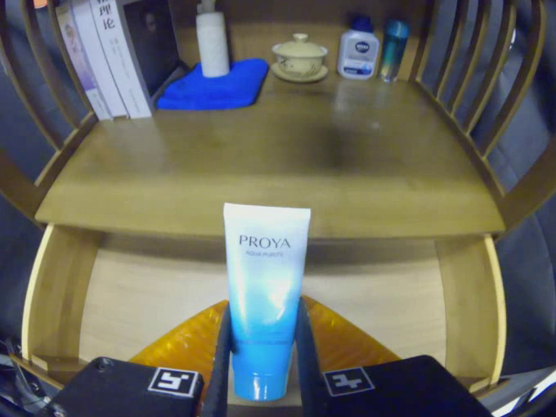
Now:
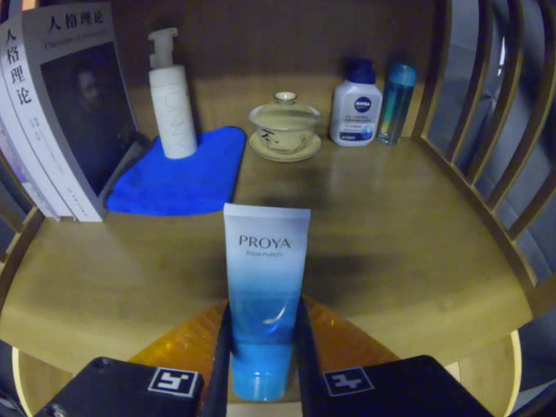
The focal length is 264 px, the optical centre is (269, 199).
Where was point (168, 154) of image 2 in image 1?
[206, 73]
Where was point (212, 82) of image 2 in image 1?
[243, 25]
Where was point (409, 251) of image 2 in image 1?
[385, 144]
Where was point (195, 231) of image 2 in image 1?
[227, 120]
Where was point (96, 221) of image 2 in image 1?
[147, 116]
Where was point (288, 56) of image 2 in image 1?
[304, 9]
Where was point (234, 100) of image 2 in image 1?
[260, 39]
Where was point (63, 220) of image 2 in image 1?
[116, 119]
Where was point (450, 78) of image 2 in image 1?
[438, 35]
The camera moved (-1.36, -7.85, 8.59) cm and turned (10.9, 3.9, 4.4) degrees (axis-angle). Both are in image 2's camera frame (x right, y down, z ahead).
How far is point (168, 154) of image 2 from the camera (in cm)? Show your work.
Match in image 1: (206, 73)
Lens distortion: too large to triangulate
Depth by eye ≈ 30.2 cm
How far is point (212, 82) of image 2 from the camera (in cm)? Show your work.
Match in image 1: (243, 25)
Lens distortion: too large to triangulate
Depth by eye ≈ 29.0 cm
